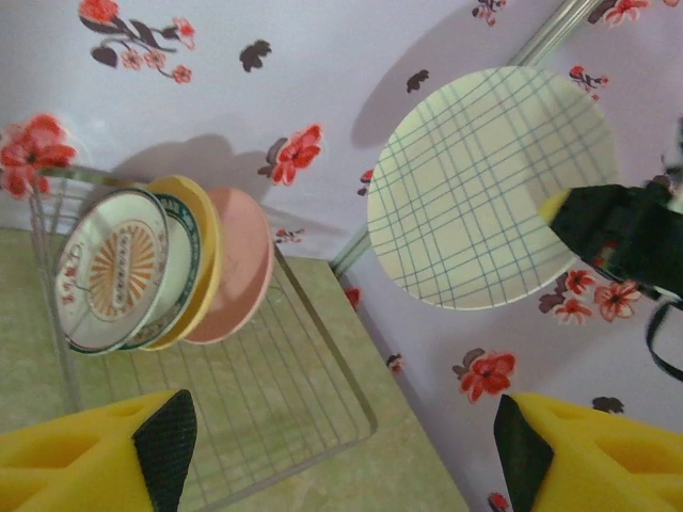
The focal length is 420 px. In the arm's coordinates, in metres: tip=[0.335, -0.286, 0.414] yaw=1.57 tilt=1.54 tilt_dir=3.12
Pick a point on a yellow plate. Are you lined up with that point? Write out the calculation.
Yellow plate: pixel (181, 187)
Going straight down, the gripper lands: below the picture
Gap right in the picture: about -0.090 m
Gap up in the picture: about 0.373 m
Picture right, in the arm's axes = (cos(yaw), sin(yaw)) = (cos(1.57), sin(1.57)) = (0.001, 1.000)
Picture up, in the arm's axes = (-sin(yaw), cos(yaw)) = (-1.000, 0.001)
Move = gap right * picture right + gap up * picture up = -0.090 * (0.001, 1.000) + 0.373 * (-1.000, 0.001) = (-0.373, -0.090) m
Goal = tip + move = (0.335, -0.286) + (-0.373, -0.090) = (-0.038, -0.376) m
Distance to move = sqrt((-0.373)^2 + (-0.090)^2) = 0.384 m
Lined up (within 0.02 m)? 0.384 >= 0.02, so no
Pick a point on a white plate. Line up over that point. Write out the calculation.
White plate: pixel (506, 138)
Going straight down, the gripper lands: below the picture
Gap right in the picture: about 0.150 m
Gap up in the picture: about 0.352 m
Picture right, in the arm's axes = (cos(yaw), sin(yaw)) = (cos(1.57), sin(1.57)) = (0.001, 1.000)
Picture up, in the arm's axes = (-sin(yaw), cos(yaw)) = (-1.000, 0.001)
Move = gap right * picture right + gap up * picture up = 0.150 * (0.001, 1.000) + 0.352 * (-1.000, 0.001) = (-0.352, 0.150) m
Goal = tip + move = (0.335, -0.286) + (-0.352, 0.150) = (-0.017, -0.136) m
Distance to move = sqrt((-0.352)^2 + 0.150^2) = 0.383 m
Already lined up (within 0.02 m)? 0.383 >= 0.02, so no
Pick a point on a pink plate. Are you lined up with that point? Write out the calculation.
Pink plate: pixel (250, 253)
Going straight down, the gripper lands: below the picture
Gap right in the picture: about 0.015 m
Gap up in the picture: about 0.373 m
Picture right, in the arm's axes = (cos(yaw), sin(yaw)) = (cos(1.57), sin(1.57)) = (0.001, 1.000)
Picture up, in the arm's axes = (-sin(yaw), cos(yaw)) = (-1.000, 0.001)
Move = gap right * picture right + gap up * picture up = 0.015 * (0.001, 1.000) + 0.373 * (-1.000, 0.001) = (-0.373, 0.015) m
Goal = tip + move = (0.335, -0.286) + (-0.373, 0.015) = (-0.038, -0.271) m
Distance to move = sqrt((-0.373)^2 + 0.015^2) = 0.373 m
Lined up (within 0.02 m)? 0.373 >= 0.02, so no
